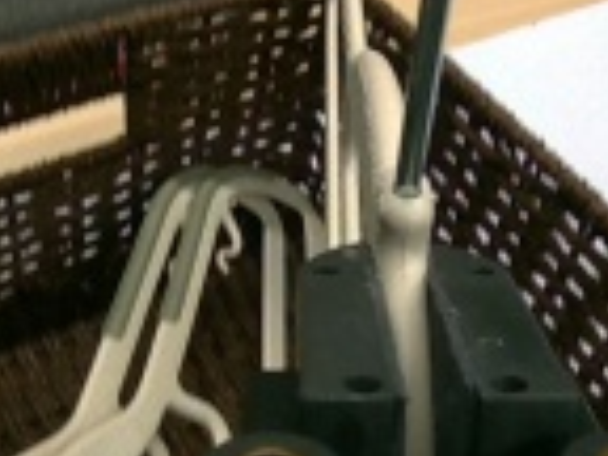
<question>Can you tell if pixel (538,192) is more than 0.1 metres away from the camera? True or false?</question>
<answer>true</answer>
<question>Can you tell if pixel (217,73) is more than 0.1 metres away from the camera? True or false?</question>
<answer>true</answer>
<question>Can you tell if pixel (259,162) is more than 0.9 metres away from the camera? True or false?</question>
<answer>false</answer>
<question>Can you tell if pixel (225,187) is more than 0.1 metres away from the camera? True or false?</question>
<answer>true</answer>
